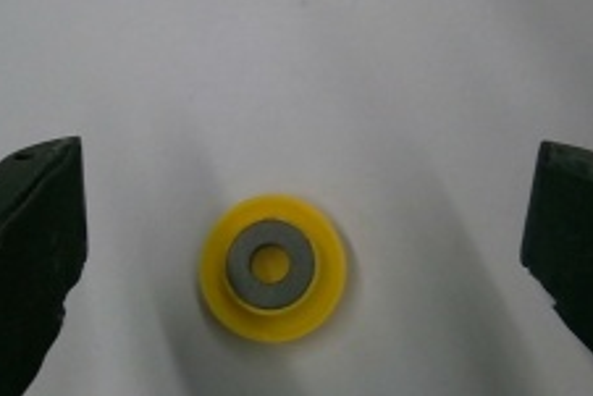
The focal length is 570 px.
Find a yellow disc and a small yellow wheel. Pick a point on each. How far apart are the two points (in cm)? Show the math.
Yellow disc: at (266, 326), depth ≈ 11.4 cm
Small yellow wheel: at (274, 253), depth ≈ 12.1 cm
Gap across the image ≈ 1.3 cm
Depth gap = 12.1 − 11.4 = 0.7 cm
Straight-line distance = √(gap across the image² + depth gap²) = √(1.3² + 0.7²) = 1.5 cm
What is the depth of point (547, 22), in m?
0.14
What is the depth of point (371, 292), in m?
0.12
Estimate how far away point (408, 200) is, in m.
0.12
